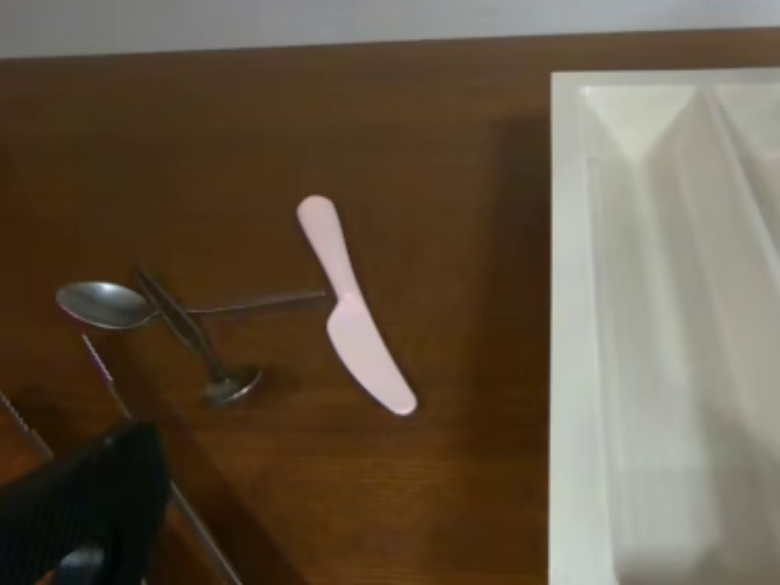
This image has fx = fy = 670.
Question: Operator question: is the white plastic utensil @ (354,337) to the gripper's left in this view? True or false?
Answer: true

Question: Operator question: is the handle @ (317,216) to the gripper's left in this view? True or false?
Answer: true

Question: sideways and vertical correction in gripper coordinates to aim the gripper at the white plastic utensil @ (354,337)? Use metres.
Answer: left 0.065 m and down 0.123 m

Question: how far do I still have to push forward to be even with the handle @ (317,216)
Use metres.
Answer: 0.290 m

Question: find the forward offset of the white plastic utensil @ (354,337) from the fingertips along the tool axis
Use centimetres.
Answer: 19.2 cm

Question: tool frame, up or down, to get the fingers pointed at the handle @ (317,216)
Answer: down

